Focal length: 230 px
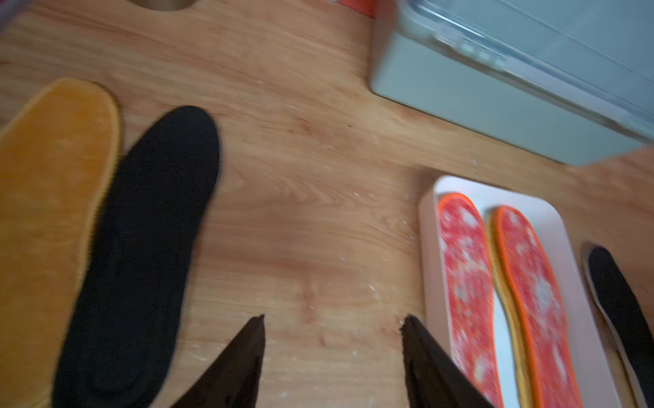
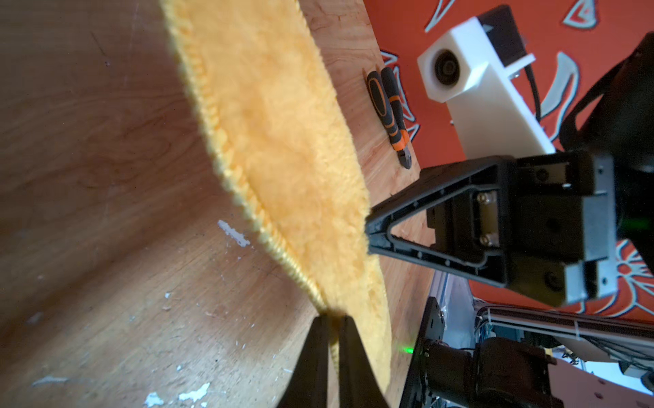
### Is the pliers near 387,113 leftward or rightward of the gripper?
Right, that's it.

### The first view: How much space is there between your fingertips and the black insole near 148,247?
Approximately 0.170 m.

